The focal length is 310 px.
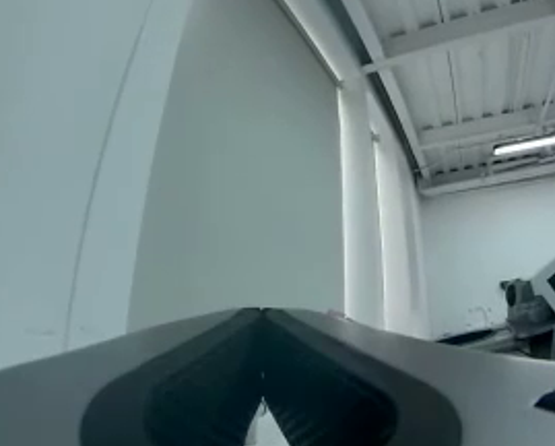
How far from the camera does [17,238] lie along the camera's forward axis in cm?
32.1

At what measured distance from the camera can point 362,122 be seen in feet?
6.649

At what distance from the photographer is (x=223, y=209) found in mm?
922

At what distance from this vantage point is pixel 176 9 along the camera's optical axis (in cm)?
55.4

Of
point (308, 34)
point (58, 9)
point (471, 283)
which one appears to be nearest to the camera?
point (58, 9)

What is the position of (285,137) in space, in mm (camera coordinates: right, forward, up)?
(37, 1314, 371)

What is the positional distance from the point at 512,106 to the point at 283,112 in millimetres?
2979

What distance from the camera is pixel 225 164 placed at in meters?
0.943

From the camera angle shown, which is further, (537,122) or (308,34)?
(537,122)

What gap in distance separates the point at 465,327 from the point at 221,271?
4138mm

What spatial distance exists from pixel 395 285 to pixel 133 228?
8.235ft

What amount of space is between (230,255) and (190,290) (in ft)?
0.606

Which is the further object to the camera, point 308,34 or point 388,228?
point 388,228

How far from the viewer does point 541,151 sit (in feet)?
10.876

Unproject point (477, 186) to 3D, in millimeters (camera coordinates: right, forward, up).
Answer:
(2826, 3972, 410)

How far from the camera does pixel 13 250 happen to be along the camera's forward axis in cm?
31.6

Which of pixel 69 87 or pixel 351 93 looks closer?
pixel 69 87

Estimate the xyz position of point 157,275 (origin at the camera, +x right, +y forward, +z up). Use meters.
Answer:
(-0.273, 0.701, -0.128)

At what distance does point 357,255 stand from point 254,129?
1050 mm

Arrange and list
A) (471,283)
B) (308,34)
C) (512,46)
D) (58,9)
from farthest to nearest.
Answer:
(471,283)
(512,46)
(308,34)
(58,9)

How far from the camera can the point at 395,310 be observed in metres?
2.565

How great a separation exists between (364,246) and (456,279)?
9.802ft

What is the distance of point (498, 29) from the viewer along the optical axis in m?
1.577
